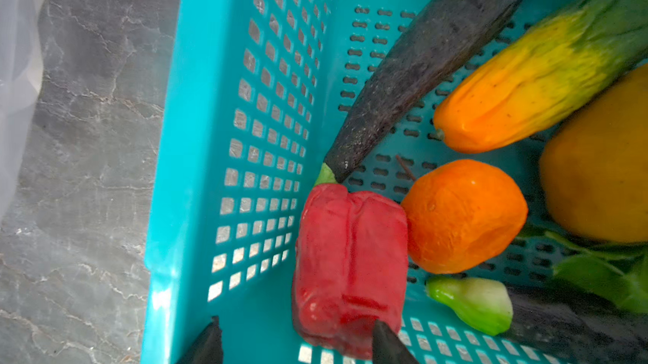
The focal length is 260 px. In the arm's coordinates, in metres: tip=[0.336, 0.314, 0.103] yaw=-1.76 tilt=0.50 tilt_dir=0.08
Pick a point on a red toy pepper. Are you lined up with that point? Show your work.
Red toy pepper: pixel (349, 263)
Spot straight below the gripper: (297, 319)
Offset right in the image: about 0.022 m
Offset up in the image: about 0.022 m
Image right, in the arm's axes = (cos(yaw), sin(yaw)) = (cos(-1.76), sin(-1.76)) = (-0.188, -0.982)
Image up, in the arm's axes = (-sin(yaw), cos(yaw)) = (0.982, -0.188)
Move = offset right * image right + offset up * image up = 0.022 * (-0.188, -0.982) + 0.022 * (0.982, -0.188) = (0.017, -0.026) m
New position = tip + move = (0.336, 0.314) + (0.017, -0.026) = (0.353, 0.288) m
Length of the move = sqrt(0.017^2 + (-0.026)^2) = 0.031 m
Lined up (within 0.02 m)? 0.031 >= 0.02, so no
